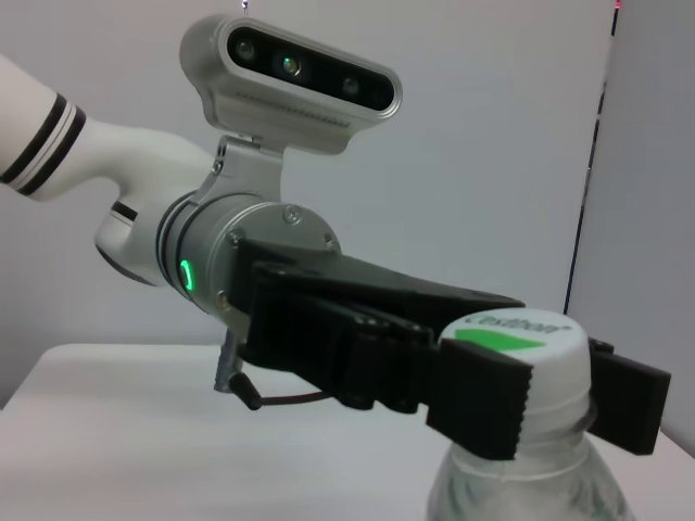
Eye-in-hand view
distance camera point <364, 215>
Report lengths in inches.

29.1

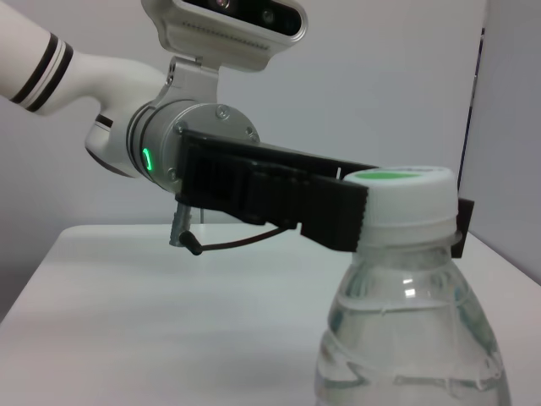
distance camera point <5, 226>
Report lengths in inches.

28.8

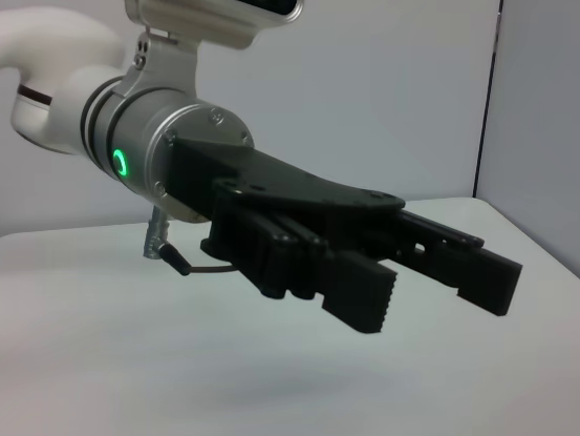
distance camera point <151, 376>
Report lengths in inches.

20.0

